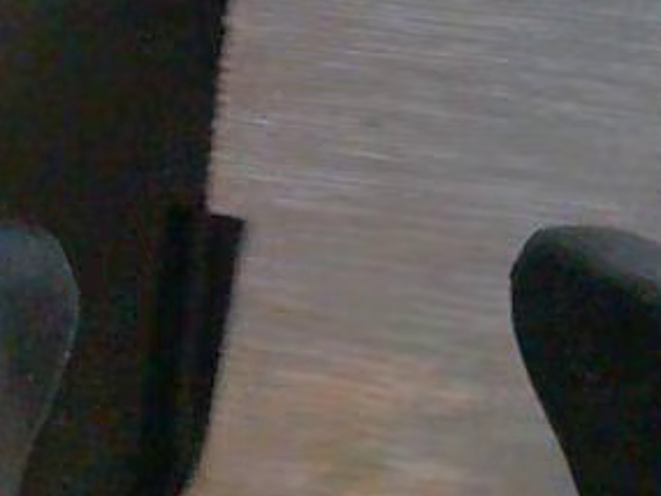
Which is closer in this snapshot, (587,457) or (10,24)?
(587,457)

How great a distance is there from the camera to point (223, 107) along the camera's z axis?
191mm

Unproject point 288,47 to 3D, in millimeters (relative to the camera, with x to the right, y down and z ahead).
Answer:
(-8, -40, 185)

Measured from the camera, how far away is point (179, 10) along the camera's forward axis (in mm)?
183

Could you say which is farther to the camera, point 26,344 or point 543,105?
point 543,105

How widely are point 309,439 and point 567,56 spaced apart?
10.8 centimetres

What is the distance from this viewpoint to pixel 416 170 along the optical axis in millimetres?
201

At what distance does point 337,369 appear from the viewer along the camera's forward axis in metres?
0.225

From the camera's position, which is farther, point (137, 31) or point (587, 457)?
point (137, 31)

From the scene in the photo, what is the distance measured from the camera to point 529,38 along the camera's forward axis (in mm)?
190

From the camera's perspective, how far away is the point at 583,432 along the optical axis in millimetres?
95

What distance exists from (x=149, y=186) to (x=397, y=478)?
0.098 meters

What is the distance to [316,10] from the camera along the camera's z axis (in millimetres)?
181

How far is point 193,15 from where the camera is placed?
0.183 metres

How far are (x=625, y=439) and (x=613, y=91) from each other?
4.98 inches

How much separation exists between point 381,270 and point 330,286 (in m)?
0.012

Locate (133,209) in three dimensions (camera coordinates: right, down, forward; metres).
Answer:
(-0.043, -0.008, 0.205)

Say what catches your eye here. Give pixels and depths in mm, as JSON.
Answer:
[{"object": "cream towel", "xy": [562, 75], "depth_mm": 195}]
